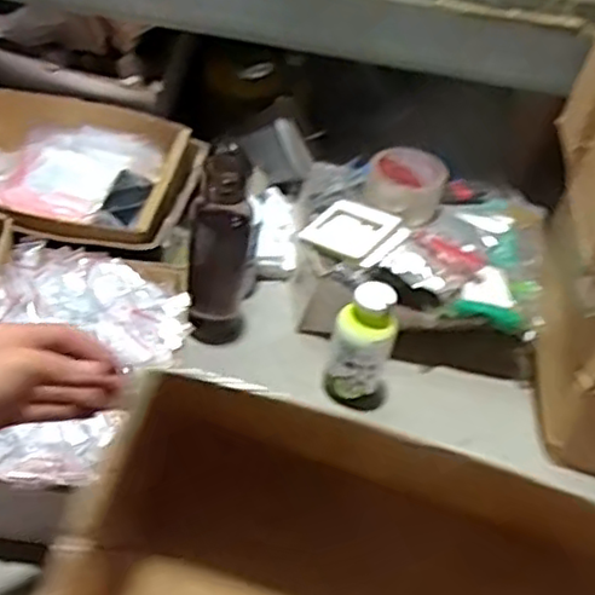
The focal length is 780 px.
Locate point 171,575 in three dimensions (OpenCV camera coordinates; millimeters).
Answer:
(-64, 140, 387)

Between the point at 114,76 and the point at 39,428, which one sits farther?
the point at 114,76

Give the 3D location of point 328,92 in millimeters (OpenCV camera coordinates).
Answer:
(41, -287, 1116)

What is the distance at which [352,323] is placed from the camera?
792mm

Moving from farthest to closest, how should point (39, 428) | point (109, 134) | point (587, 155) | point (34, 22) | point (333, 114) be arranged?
point (333, 114)
point (109, 134)
point (34, 22)
point (587, 155)
point (39, 428)

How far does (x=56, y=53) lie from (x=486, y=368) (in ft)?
2.11

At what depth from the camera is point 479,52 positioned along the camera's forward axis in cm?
87.4

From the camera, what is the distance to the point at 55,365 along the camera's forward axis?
1.539 feet

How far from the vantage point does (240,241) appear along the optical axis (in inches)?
32.40

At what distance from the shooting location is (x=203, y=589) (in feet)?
1.27

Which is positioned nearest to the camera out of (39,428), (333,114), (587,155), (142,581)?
(142,581)

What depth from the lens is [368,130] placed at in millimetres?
1114

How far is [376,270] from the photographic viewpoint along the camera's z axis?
0.85 m

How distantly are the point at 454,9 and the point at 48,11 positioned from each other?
438 millimetres

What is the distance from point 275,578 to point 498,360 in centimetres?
58.2

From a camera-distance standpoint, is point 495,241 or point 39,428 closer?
point 39,428

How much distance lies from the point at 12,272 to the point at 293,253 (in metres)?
0.35

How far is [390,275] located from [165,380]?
553 mm

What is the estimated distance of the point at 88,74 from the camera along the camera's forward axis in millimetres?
926

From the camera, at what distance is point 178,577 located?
15.27 inches

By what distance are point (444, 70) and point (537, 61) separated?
97 millimetres

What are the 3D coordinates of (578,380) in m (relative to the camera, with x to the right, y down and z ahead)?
(0.265, 0.079, 0.778)

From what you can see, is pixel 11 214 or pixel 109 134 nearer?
pixel 11 214
